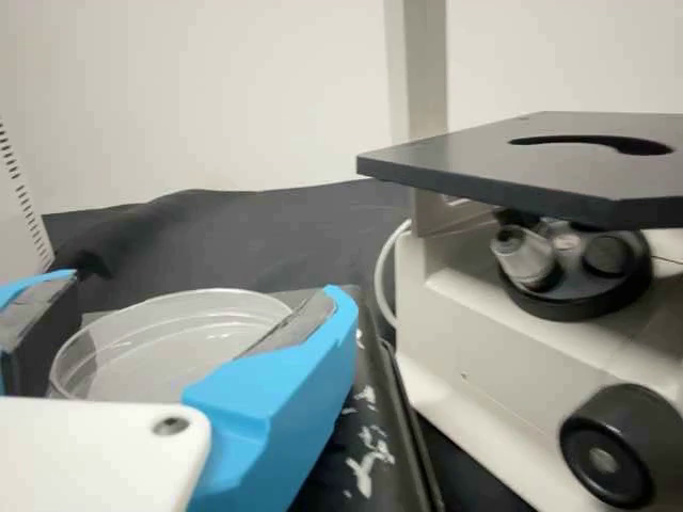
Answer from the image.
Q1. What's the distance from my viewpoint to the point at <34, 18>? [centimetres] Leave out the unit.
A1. 94.0

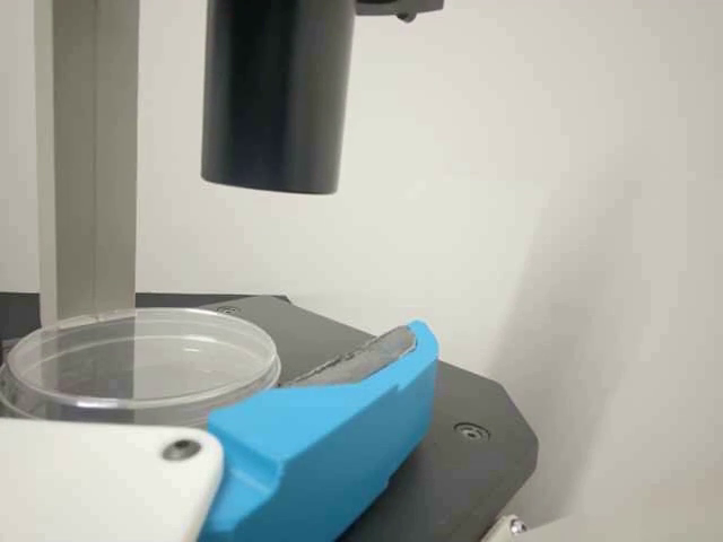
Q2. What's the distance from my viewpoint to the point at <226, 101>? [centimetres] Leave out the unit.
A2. 14.4

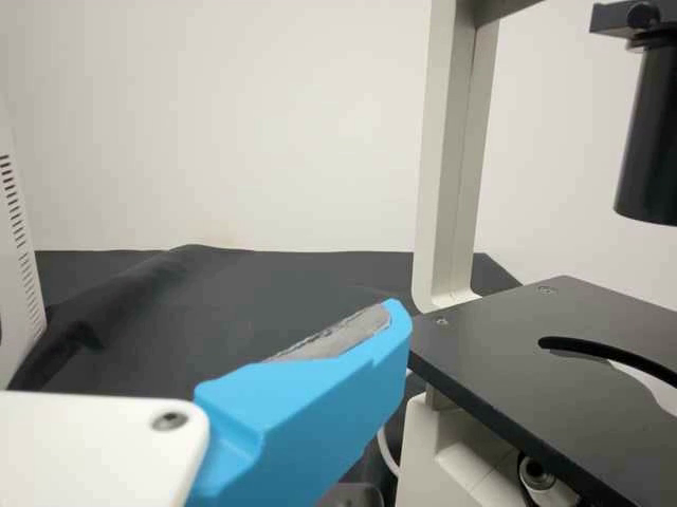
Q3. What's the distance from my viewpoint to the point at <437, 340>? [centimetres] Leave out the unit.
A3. 26.1

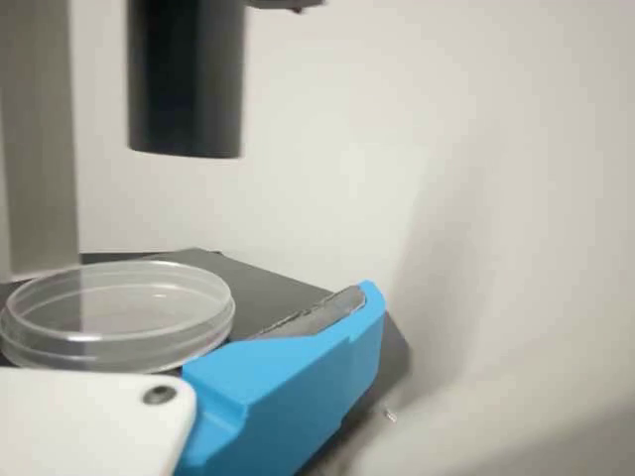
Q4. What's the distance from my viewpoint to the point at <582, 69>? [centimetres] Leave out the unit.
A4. 26.4

